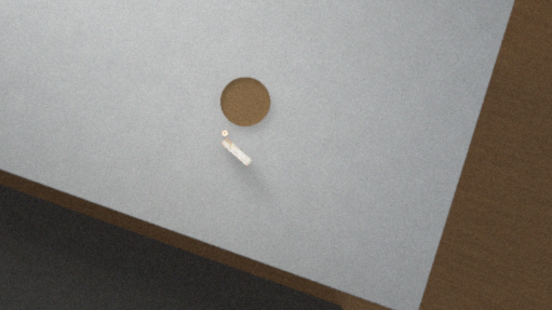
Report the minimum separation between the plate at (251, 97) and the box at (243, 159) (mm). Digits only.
47
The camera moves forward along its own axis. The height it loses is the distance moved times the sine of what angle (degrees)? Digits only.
86
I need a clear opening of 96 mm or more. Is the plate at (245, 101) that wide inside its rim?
yes
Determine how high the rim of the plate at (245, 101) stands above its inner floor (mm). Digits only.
9
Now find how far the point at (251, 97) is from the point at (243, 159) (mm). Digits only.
193
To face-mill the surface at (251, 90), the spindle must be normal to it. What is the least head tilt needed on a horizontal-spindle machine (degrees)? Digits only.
90
